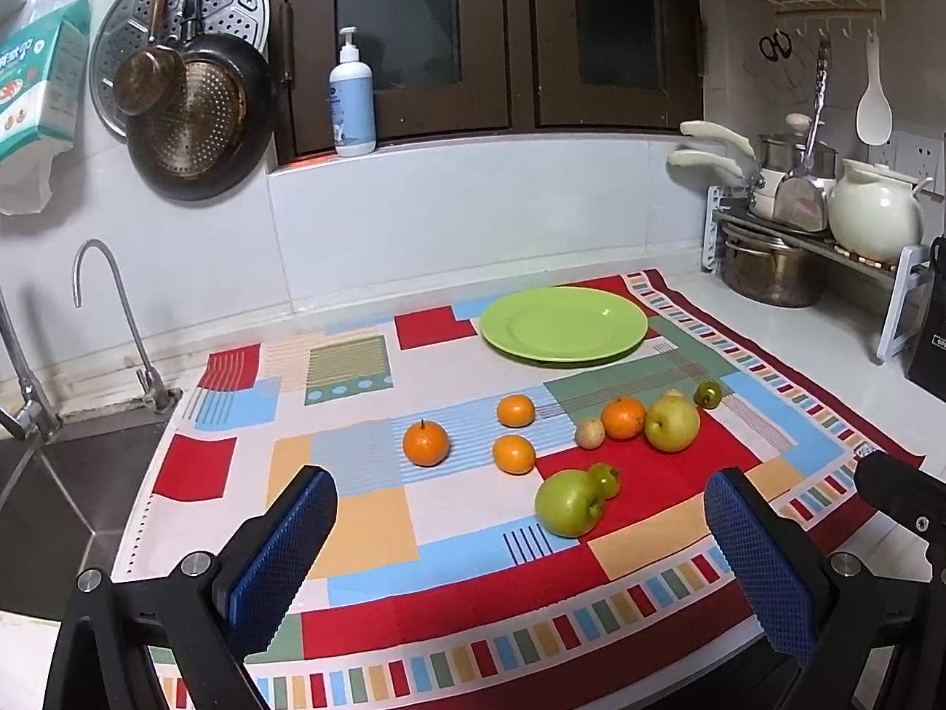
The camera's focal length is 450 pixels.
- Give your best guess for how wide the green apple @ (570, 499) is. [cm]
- The green apple @ (570, 499): about 4.7 cm.
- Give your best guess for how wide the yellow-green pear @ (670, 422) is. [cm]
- The yellow-green pear @ (670, 422): about 5.2 cm.
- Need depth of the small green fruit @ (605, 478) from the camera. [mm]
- 330 mm or so.
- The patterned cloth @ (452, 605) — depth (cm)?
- The depth is 25.6 cm.
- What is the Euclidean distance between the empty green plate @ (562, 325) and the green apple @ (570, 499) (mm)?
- They're about 343 mm apart.
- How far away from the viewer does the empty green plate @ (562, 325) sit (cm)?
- It's about 60.6 cm away.
